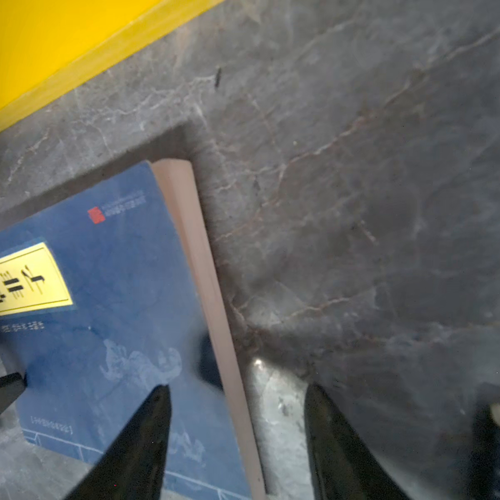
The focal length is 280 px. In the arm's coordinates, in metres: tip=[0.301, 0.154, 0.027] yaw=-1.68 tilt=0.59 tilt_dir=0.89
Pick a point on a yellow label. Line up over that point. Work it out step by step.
Yellow label: at (20, 283)
Where the gripper would land: (252, 377)
Offset right in the image ≈ -0.126 m
Offset up in the image ≈ 0.020 m
Image right, in the arm's axes = (cos(yaw), sin(yaw)) = (cos(-1.68), sin(-1.68)) = (-0.109, -0.994)
Image up, in the arm's axes = (-sin(yaw), cos(yaw)) = (0.994, -0.109)
Move = offset right × image right + offset up × image up = -0.126 × (-0.109, -0.994) + 0.020 × (0.994, -0.109) = (0.034, 0.123) m
Goal = tip + move = (0.301, 0.154) + (0.034, 0.123) = (0.335, 0.277) m
Distance to move = √(0.034² + 0.123²) = 0.128 m
Already lined up (within 0.02 m)? 0.128 ≥ 0.02, so no
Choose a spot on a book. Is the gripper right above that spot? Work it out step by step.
Book: at (89, 288)
Where the gripper would land: (252, 377)
Offset right in the image ≈ -0.070 m
Offset up in the image ≈ 0.026 m
Image right, in the arm's axes = (cos(yaw), sin(yaw)) = (cos(-1.68), sin(-1.68)) = (-0.109, -0.994)
Image up, in the arm's axes = (-sin(yaw), cos(yaw)) = (0.994, -0.109)
Move = offset right × image right + offset up × image up = -0.070 × (-0.109, -0.994) + 0.026 × (0.994, -0.109) = (0.033, 0.067) m
Goal = tip + move = (0.301, 0.154) + (0.033, 0.067) = (0.334, 0.221) m
Distance to move = √(0.033² + 0.067²) = 0.075 m
Lined up (within 0.02 m)? 0.075 ≥ 0.02, so no
